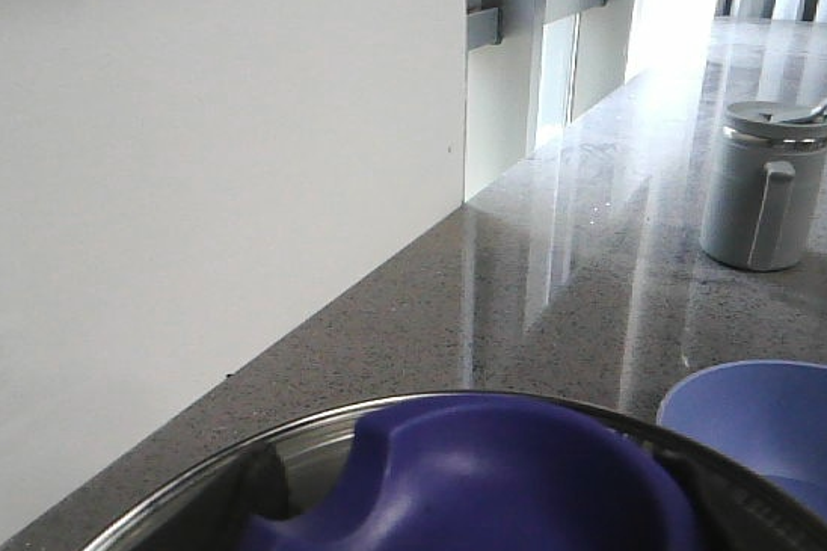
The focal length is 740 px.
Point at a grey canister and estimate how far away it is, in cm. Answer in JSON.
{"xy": [773, 144], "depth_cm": 57.9}
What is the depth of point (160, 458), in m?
0.393
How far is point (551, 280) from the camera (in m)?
0.602
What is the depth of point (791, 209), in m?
0.590
